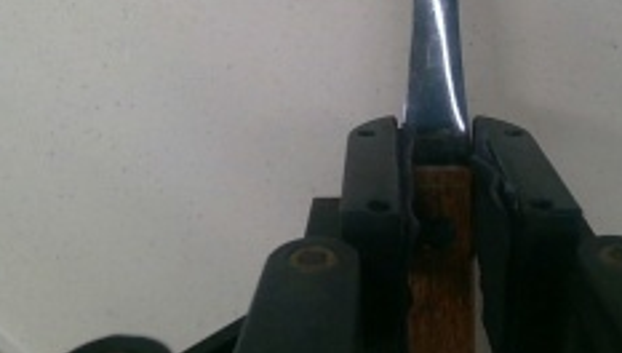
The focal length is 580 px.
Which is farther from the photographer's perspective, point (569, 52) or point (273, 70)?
point (273, 70)

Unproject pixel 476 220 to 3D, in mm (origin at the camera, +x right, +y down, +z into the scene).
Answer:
(26, 7, 88)

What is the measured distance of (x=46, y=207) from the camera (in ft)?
0.51

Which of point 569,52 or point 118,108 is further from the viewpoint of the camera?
point 118,108

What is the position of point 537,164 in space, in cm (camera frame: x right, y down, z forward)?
(3.2, -0.2, 8.0)

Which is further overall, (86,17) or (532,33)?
(86,17)

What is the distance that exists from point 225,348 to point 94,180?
0.09m

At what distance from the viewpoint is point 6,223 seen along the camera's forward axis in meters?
0.16

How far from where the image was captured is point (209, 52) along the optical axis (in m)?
0.13

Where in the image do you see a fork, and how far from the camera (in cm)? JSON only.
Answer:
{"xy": [436, 62], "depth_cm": 9.0}

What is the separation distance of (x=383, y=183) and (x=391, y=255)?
1.1 centimetres

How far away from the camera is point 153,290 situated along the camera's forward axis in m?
0.15

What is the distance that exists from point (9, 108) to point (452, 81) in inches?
4.53

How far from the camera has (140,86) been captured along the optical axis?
0.14 m

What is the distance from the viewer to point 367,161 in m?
0.09

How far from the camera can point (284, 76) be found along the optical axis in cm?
12.9

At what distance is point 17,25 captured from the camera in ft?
0.48

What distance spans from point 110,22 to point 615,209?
0.391ft
